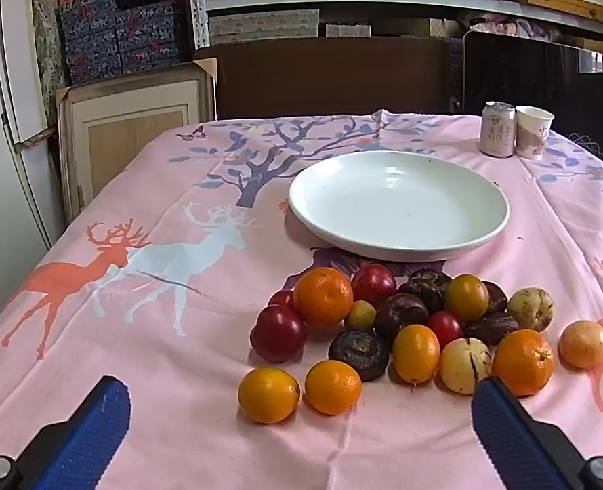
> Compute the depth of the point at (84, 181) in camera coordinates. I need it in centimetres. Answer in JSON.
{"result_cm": 145.7}
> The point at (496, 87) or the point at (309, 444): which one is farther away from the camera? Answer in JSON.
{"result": "point at (496, 87)"}
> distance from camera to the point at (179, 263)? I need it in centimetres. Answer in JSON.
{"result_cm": 41.8}
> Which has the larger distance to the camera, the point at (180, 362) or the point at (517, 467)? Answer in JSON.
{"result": "point at (180, 362)"}
